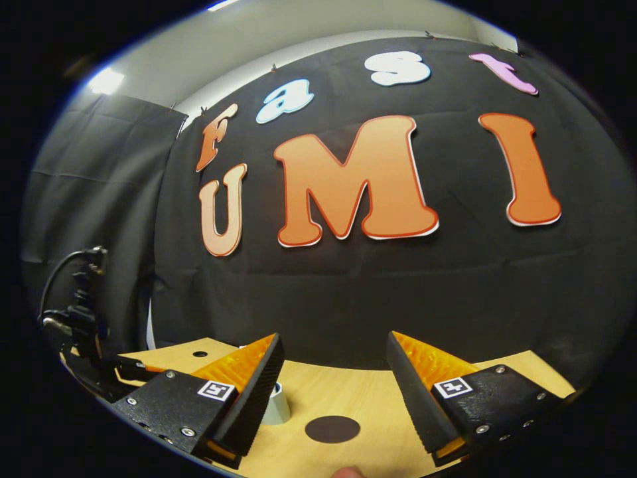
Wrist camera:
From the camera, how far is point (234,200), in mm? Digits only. 619
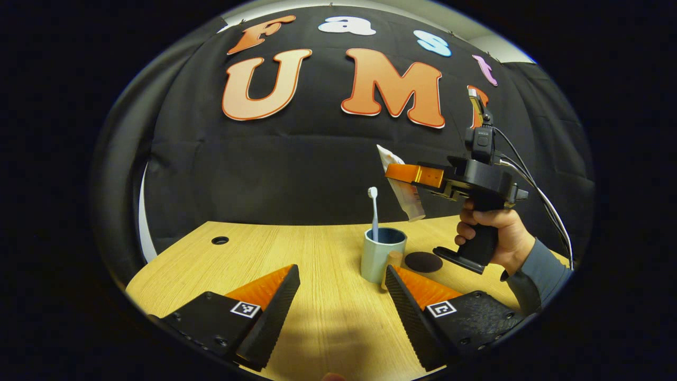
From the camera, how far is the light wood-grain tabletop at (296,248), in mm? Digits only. 411
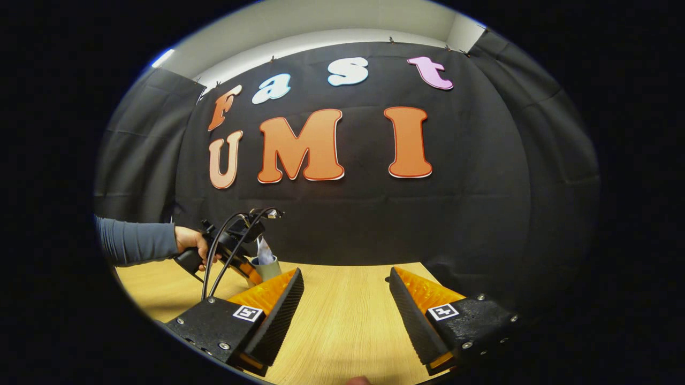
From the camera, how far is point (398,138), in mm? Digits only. 533
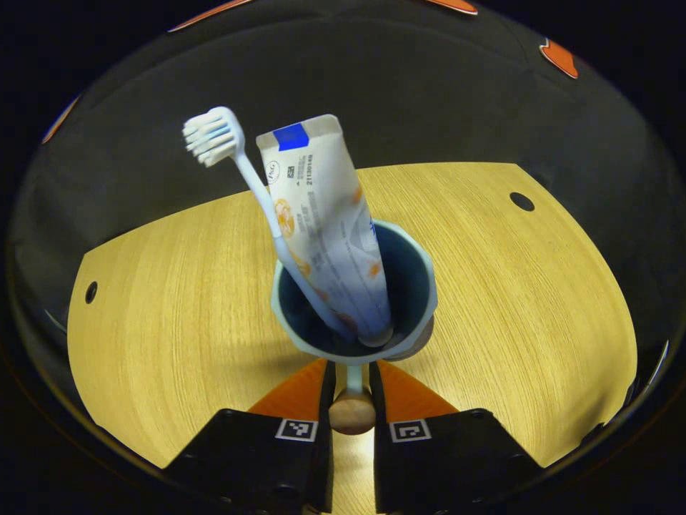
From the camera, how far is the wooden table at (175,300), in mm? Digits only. 238
